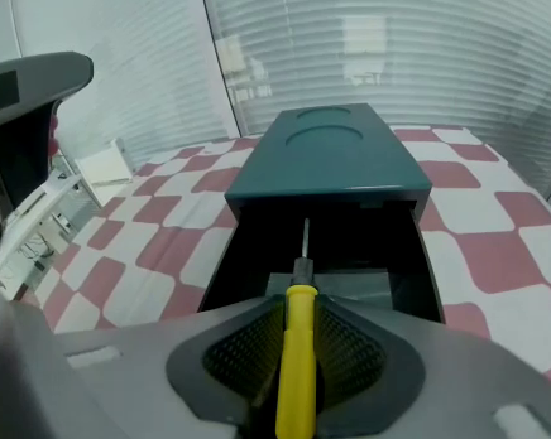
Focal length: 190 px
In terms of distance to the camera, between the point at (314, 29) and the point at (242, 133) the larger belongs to the point at (242, 133).
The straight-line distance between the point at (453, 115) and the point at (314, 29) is 35.2 centimetres.
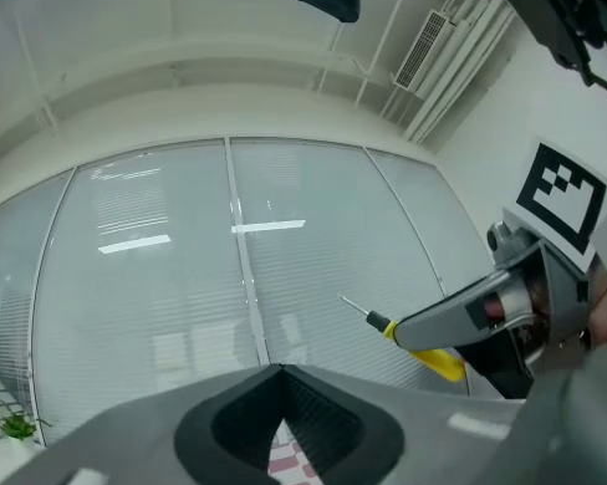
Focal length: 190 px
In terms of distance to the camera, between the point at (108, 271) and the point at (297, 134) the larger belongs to the point at (297, 134).
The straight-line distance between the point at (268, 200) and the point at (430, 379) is 118.4 centimetres.
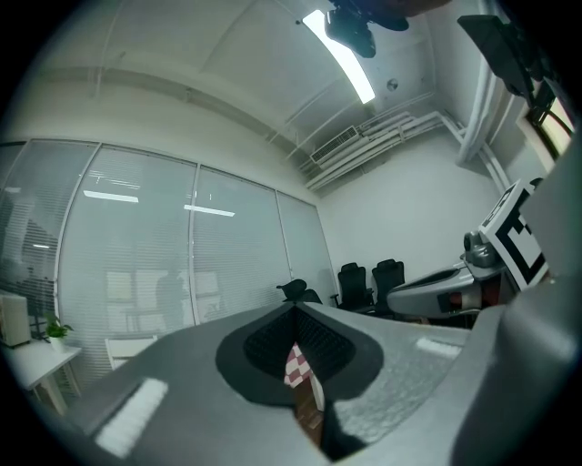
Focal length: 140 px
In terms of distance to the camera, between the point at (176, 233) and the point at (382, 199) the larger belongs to the point at (382, 199).
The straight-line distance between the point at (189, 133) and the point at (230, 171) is 70.2 centimetres.
